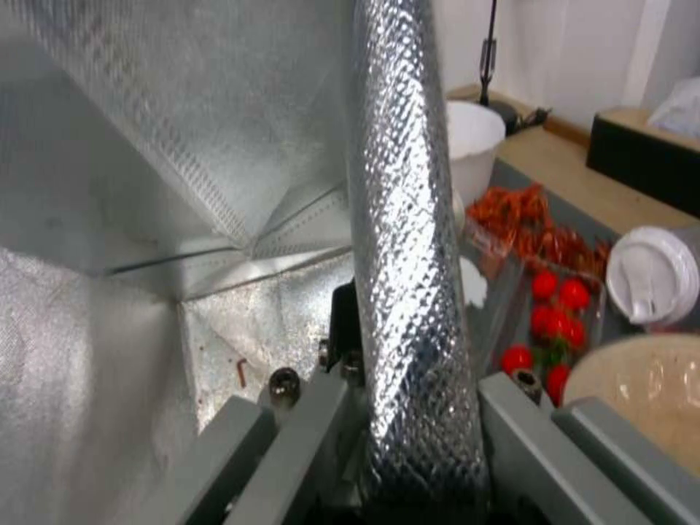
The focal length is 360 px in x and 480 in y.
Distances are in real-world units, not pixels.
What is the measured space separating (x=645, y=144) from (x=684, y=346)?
39.5cm

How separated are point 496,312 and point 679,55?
592mm

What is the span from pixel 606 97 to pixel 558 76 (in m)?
0.120

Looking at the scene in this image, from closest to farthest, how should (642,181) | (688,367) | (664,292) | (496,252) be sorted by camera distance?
(688,367)
(664,292)
(496,252)
(642,181)

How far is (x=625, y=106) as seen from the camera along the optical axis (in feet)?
2.226

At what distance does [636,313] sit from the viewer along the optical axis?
400 millimetres

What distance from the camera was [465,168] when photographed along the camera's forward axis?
569 mm

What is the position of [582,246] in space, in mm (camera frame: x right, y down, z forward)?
(322, -20, 484)

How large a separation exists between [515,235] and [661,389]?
0.235 metres

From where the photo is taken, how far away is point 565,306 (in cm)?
43.6

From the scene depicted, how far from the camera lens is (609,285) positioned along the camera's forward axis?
42.7cm

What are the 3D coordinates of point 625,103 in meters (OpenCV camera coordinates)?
(0.537, -0.235, 0.677)

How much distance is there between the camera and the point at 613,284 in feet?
1.389

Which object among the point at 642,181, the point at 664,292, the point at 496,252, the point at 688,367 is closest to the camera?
the point at 688,367

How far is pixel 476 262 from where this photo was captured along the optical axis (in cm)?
48.2

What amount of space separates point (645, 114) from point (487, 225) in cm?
38.4

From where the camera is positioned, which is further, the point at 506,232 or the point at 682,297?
the point at 506,232

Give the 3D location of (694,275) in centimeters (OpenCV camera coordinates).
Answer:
(36.1, 0.8, 36.6)

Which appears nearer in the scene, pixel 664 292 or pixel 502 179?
pixel 664 292

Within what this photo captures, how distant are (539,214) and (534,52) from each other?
0.482 m

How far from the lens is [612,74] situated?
67.1 cm

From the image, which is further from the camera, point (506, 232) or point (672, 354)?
point (506, 232)

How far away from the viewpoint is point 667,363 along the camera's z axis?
0.317m
